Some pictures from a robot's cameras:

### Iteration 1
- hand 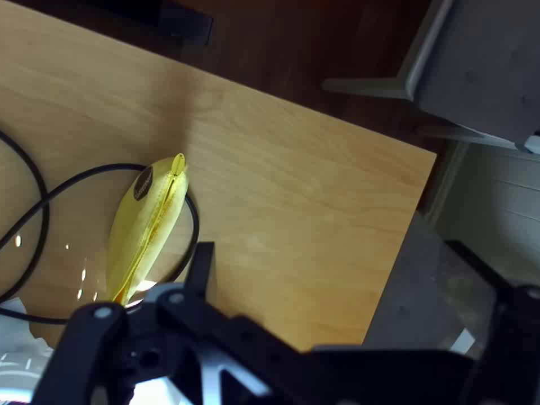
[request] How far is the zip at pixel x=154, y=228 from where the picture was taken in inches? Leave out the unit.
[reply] 19.1
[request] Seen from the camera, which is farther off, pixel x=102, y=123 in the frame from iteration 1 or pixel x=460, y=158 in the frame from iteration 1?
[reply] pixel x=460, y=158 in the frame from iteration 1
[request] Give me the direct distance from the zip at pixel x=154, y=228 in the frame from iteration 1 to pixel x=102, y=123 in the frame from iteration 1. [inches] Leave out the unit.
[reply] 5.5

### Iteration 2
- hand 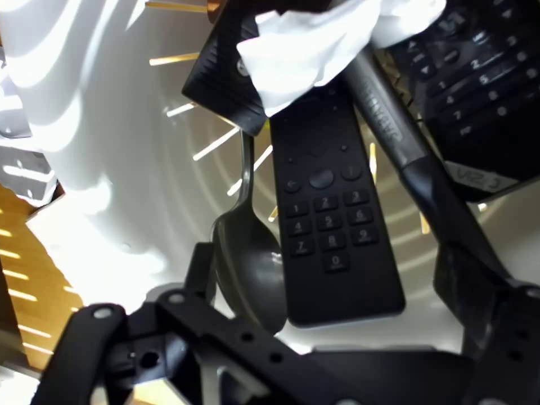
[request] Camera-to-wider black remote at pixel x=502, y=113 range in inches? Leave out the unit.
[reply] 6.2
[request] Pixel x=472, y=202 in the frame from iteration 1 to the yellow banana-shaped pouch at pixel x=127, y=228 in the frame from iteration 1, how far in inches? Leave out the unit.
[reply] 47.9
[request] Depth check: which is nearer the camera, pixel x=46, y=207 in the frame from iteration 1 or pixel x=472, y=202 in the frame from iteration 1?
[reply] pixel x=46, y=207 in the frame from iteration 1
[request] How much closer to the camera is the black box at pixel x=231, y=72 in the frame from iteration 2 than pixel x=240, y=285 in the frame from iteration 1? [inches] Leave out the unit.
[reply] 17.3
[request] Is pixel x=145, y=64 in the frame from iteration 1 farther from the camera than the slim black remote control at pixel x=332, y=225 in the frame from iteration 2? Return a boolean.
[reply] True
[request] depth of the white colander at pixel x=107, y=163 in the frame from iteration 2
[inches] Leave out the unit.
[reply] 7.9
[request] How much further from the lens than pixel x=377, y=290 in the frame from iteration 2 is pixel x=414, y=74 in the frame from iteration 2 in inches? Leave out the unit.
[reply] 1.0
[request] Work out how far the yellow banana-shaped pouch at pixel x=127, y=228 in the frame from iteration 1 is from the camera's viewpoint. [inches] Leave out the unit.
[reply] 19.4
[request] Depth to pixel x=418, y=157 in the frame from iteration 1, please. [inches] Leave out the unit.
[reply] 25.7
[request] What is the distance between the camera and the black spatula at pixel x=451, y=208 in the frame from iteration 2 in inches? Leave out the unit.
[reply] 6.2
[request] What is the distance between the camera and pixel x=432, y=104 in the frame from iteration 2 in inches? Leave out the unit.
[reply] 6.7
